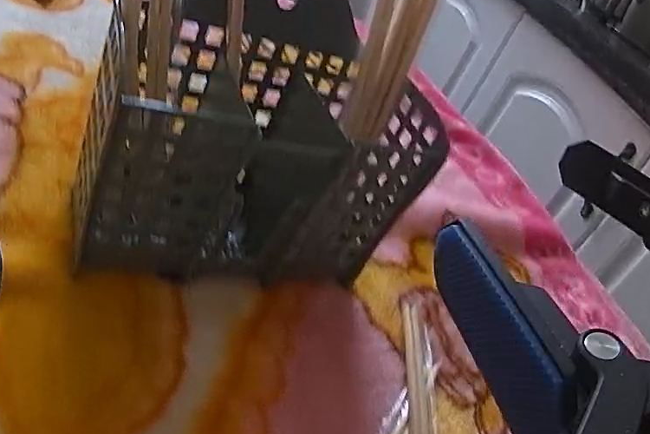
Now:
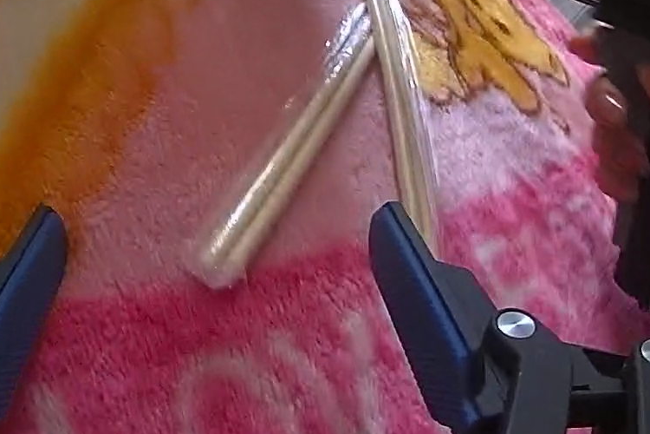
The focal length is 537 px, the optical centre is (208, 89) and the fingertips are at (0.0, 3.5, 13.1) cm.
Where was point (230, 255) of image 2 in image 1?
out of view
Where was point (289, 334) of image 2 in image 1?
out of view
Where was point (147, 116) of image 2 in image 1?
out of view
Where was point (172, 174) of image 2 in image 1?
out of view
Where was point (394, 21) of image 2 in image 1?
[428, 405]
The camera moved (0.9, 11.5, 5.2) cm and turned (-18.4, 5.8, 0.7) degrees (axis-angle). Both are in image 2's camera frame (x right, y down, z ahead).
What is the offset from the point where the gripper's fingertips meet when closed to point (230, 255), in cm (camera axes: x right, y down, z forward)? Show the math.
Match in image 1: out of view, so can't triangulate
Depth ≈ 12.8 cm
Right of the camera = (x − centre x) × depth ÷ focal length = (230 − 208) × 12.8 ÷ 537 = 0.5 cm
Down from the camera = (y − centre y) × depth ÷ focal length = (255 − 89) × 12.8 ÷ 537 = 4.0 cm
Offset = (right, down, depth) − fingertips = (0.5, 4.0, 12.8) − (0.0, 3.5, 13.1) = (0.5, 0.5, -0.3) cm
Between the fingers? yes
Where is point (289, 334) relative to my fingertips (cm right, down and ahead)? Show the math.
Match in image 1: out of view, so can't triangulate
Depth ≈ 12.1 cm
Right of the camera ≈ 2.0 cm
Down from the camera ≈ 6.0 cm
Offset = (right, down, depth) − fingertips = (2.0, 6.0, 12.1) − (0.0, 3.5, 13.1) = (2.0, 2.5, -1.0) cm
Between the fingers? no
